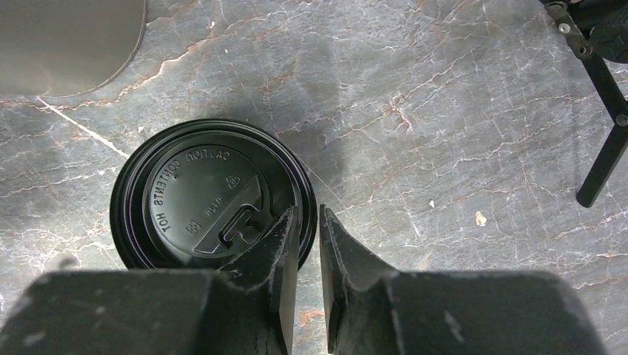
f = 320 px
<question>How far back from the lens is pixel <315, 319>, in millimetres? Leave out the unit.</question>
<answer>210</answer>
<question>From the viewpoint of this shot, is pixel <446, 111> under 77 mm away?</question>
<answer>no</answer>
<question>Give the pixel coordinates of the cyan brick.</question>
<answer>cyan brick not found</answer>
